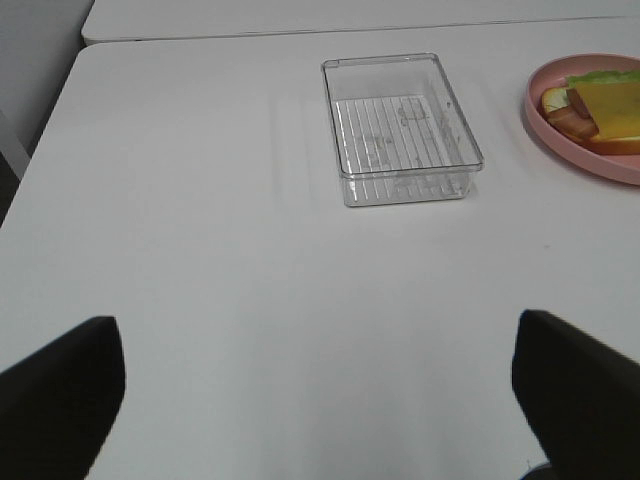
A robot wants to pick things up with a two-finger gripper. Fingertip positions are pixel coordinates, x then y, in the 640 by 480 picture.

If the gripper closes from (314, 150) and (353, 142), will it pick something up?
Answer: Yes

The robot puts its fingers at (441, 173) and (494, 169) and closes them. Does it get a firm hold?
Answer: No

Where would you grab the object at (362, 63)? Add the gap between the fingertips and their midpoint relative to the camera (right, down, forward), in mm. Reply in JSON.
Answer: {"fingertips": [[426, 129], [471, 124]], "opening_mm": 50, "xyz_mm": [141, -98, 532]}

